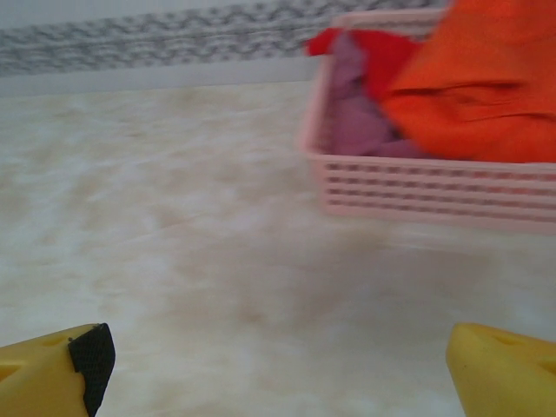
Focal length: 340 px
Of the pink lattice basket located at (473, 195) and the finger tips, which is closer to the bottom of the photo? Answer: The finger tips
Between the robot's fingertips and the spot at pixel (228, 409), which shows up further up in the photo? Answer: The robot's fingertips
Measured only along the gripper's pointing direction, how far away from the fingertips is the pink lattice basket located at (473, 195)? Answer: Approx. 0.167 meters
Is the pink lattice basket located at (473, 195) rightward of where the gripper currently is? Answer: Yes
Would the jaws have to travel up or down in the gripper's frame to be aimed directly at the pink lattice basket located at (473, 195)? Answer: Down
